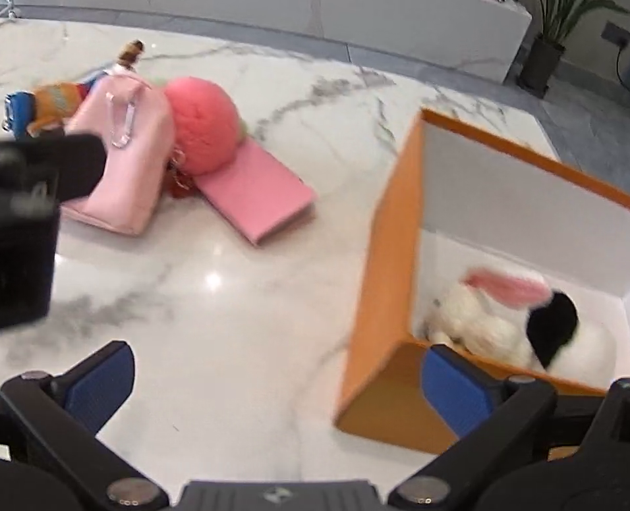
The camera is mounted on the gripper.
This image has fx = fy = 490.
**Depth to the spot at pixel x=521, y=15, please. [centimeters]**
152.2 centimetres or so.

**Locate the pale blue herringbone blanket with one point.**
I can't tell, because I don't see any pale blue herringbone blanket.

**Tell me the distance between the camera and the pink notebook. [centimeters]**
About 40.8 centimetres from the camera.

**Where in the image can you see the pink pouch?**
x=124, y=157

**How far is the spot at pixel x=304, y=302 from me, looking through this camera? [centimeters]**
Estimated at 37.4 centimetres.

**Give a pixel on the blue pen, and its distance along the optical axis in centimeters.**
I can't tell, because I don't see any blue pen.

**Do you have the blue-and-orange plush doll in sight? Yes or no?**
yes

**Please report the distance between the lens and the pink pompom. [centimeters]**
That's 37.6 centimetres.

